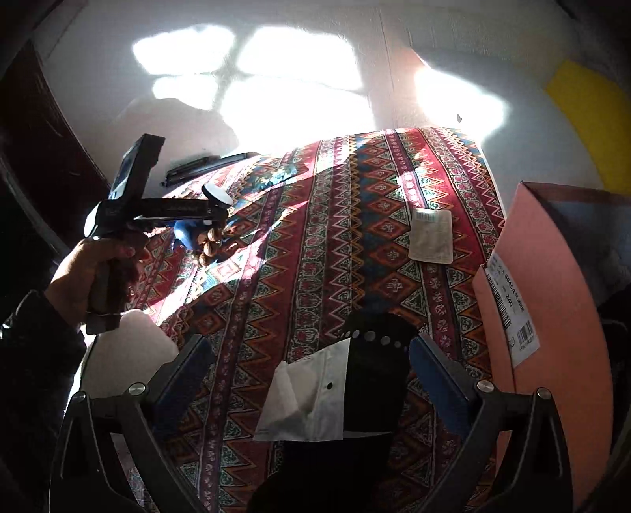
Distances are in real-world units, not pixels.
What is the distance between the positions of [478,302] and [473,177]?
200mm

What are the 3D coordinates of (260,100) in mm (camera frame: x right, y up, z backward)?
(-127, 397, -514)

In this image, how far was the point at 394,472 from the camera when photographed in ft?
0.47

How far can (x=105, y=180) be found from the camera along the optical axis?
2.357 ft

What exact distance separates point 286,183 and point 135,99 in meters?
0.57

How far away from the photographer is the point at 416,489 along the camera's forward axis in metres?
0.13

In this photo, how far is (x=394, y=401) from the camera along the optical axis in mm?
174

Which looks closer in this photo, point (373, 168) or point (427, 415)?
point (427, 415)

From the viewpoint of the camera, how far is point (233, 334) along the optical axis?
0.26 m

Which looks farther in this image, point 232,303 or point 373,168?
point 373,168

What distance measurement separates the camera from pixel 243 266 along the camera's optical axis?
31.6 centimetres

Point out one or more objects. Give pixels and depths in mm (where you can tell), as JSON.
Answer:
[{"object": "orange box", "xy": [552, 315]}, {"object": "flat sachet", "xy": [432, 236], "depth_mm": 263}, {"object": "white pouch", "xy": [311, 399], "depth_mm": 193}]

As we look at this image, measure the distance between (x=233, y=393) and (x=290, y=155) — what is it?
42.6 cm

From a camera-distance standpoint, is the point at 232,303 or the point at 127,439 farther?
the point at 232,303

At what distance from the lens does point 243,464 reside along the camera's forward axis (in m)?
0.17

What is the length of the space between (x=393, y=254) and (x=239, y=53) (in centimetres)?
54.2

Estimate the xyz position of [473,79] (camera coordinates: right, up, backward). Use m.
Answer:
(0.274, 0.333, -0.301)

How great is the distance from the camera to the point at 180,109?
0.53 meters
